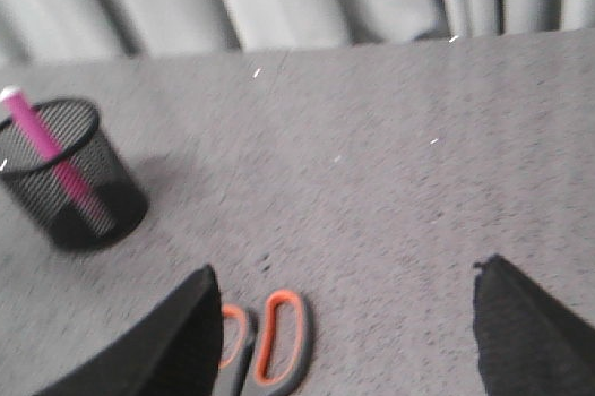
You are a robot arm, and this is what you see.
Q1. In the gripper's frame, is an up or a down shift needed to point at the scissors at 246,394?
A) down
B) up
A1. A

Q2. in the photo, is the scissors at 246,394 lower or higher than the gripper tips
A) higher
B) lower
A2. B

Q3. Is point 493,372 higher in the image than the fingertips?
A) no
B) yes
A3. A

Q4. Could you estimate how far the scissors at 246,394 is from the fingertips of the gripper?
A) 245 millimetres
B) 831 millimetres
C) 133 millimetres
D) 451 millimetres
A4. A

